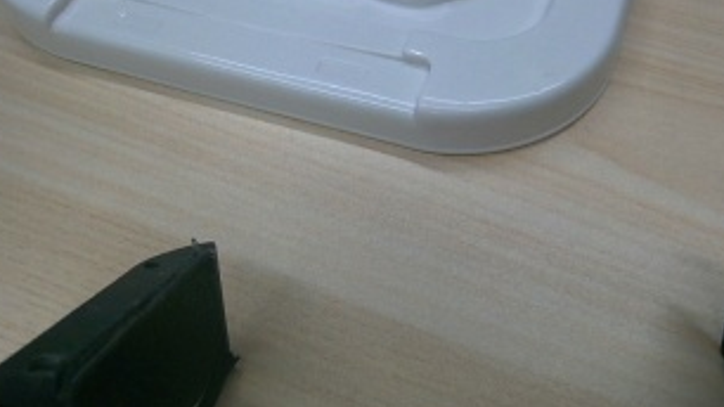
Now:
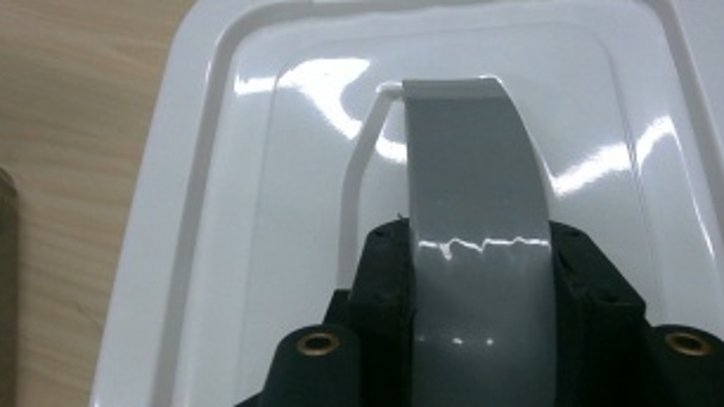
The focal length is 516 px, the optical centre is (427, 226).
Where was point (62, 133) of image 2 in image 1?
out of view
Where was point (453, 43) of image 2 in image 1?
out of view
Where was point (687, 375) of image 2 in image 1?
on the gripper
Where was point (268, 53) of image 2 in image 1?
out of view
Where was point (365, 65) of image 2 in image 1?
out of view
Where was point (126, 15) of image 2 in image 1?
out of view
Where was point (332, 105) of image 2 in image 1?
out of view
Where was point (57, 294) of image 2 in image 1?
out of view
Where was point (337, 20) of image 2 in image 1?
out of view
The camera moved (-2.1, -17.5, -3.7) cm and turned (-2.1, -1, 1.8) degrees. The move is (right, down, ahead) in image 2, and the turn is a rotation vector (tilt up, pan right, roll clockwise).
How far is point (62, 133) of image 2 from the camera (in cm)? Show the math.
Same point in image 1: out of view, so can't triangulate
Depth by eye ≈ 25.8 cm
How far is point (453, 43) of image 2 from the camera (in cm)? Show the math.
Same point in image 1: out of view, so can't triangulate
Depth by eye ≈ 17.0 cm
